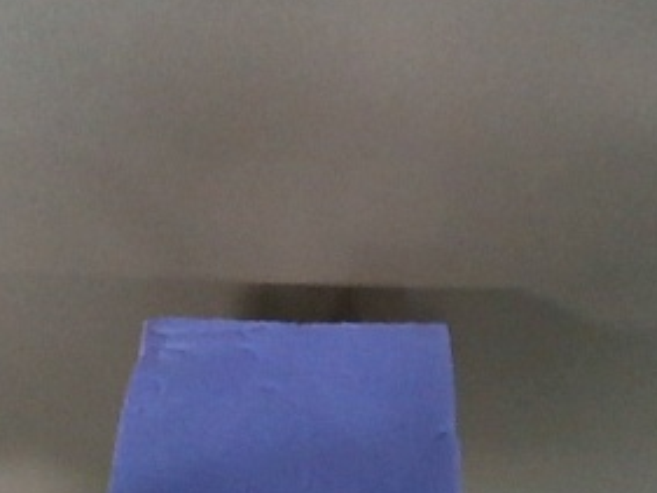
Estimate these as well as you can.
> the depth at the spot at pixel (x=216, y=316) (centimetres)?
19.9 cm
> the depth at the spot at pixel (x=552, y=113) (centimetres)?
17.4 cm
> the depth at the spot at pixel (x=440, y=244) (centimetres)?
18.8 cm
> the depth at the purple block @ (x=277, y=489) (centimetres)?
14.5 cm
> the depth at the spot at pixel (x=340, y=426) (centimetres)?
15.5 cm
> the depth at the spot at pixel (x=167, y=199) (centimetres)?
18.6 cm
